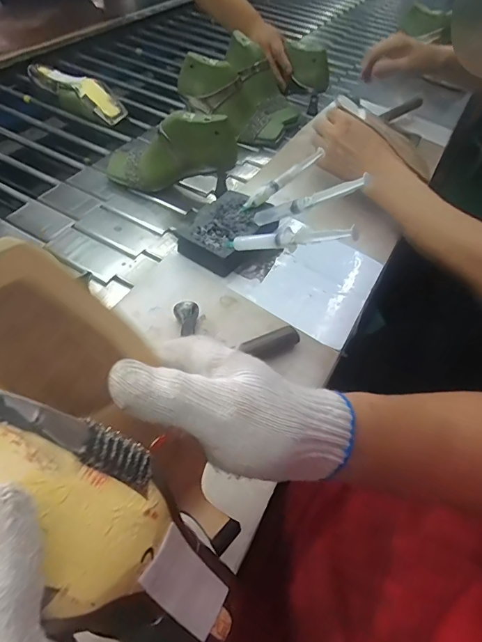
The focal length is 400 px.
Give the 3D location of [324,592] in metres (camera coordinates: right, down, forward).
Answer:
(0.082, 0.267, 0.395)

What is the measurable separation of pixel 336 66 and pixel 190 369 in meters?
1.23

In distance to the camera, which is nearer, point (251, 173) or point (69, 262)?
point (69, 262)

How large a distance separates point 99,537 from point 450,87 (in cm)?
108.4

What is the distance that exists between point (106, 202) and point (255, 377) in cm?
55.7

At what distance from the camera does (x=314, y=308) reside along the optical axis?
49.0cm

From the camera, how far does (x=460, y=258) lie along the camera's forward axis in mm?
522

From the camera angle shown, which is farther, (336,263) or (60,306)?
(336,263)

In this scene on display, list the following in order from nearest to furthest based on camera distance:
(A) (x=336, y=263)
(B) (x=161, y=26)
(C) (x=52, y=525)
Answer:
(C) (x=52, y=525) → (A) (x=336, y=263) → (B) (x=161, y=26)

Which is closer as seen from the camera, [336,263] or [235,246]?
[235,246]

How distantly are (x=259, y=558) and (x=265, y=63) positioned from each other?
35.78 inches

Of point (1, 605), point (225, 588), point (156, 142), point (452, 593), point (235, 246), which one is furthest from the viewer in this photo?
point (156, 142)

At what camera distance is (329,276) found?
52.4cm

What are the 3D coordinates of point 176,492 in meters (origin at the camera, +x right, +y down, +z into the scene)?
(-0.045, 0.119, 0.278)

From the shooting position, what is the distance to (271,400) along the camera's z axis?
0.728ft

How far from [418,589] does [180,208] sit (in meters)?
0.60

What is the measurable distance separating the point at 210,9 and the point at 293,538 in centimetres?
110.9

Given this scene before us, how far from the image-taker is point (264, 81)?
0.85 m

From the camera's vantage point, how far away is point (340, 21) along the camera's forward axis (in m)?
1.53

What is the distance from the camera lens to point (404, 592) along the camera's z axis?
399mm

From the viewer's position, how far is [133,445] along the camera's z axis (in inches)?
7.54

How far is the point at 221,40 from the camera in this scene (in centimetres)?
117.6

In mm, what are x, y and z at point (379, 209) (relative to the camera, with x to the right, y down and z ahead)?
(200, -160, 580)
